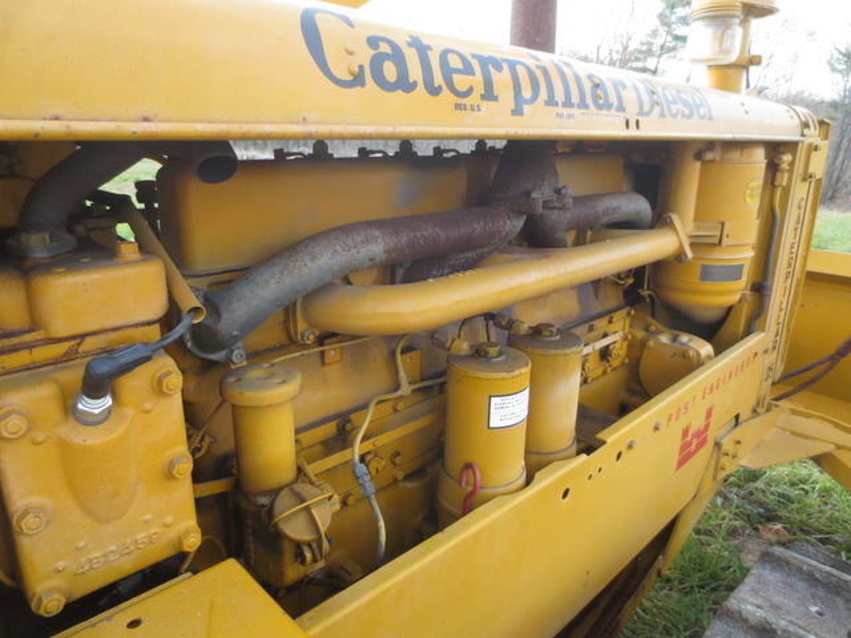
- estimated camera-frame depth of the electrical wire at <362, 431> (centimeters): 151.1
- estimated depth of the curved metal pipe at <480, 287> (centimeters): 156.9
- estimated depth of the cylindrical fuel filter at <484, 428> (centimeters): 158.7
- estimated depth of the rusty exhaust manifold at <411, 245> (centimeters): 154.0
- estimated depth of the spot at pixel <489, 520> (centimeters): 147.0
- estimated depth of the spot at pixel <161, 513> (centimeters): 114.0
